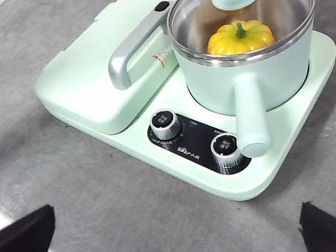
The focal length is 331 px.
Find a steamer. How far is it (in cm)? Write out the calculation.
Location: (252, 78)
Endpoints: (175, 51), (307, 66)
Size in the image = √((307 − 175)² + (66 − 51)²) = 133 px
Real size ≈ 14.7 cm
Distance = focal length × real size ÷ size in the image = 331 × 14.7 ÷ 133 = 36.6 cm
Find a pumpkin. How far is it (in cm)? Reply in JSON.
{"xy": [241, 37], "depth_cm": 38.5}
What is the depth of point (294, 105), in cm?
37.8
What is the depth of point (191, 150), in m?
0.378
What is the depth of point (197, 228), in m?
0.382
